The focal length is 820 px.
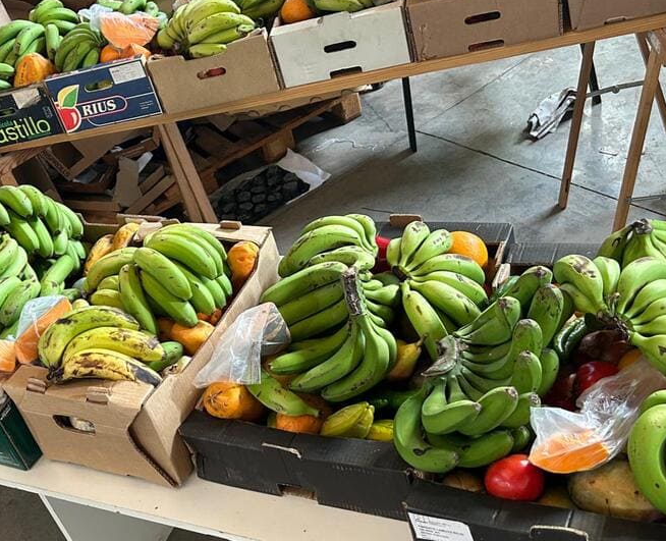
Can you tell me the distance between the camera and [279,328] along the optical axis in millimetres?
1726

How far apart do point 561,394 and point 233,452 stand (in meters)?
0.66

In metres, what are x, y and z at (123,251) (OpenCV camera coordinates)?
(-0.53, -0.05, 2.03)

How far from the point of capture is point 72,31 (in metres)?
3.47

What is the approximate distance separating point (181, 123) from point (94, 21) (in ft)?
3.60

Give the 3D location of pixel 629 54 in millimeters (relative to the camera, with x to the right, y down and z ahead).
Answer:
(1621, -1185, 4646)

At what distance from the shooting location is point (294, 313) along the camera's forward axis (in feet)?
5.85

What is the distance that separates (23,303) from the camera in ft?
6.59

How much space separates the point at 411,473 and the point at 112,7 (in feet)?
9.51

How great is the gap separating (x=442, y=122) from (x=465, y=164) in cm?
49

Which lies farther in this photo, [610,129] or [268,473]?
[610,129]

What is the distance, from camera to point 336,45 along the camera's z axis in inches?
120

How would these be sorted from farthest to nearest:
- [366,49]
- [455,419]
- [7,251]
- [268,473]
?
[366,49]
[7,251]
[268,473]
[455,419]

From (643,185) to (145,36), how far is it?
2.22 metres

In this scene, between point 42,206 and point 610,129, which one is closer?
point 42,206

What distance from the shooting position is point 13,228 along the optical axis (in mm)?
2166

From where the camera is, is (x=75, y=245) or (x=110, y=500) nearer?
(x=110, y=500)

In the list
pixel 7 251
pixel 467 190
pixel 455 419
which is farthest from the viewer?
pixel 467 190

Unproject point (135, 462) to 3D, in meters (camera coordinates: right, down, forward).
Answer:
(-0.44, 0.43, 1.80)

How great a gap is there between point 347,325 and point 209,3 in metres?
1.91

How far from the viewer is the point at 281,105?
13.1ft

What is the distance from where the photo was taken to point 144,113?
3.29 meters

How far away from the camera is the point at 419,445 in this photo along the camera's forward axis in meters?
1.45
